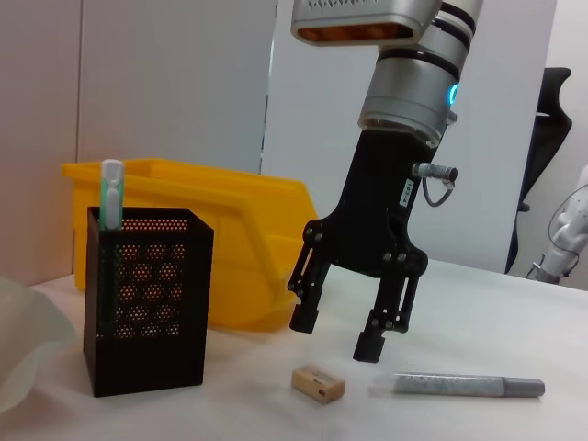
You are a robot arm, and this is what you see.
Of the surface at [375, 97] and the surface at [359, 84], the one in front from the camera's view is the surface at [375, 97].
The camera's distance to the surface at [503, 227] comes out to 816 mm.
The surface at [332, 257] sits 360 mm from the camera.
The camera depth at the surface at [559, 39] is 2256 mm.
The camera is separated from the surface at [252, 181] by 579 mm.
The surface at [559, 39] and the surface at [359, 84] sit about 1788 mm from each other.
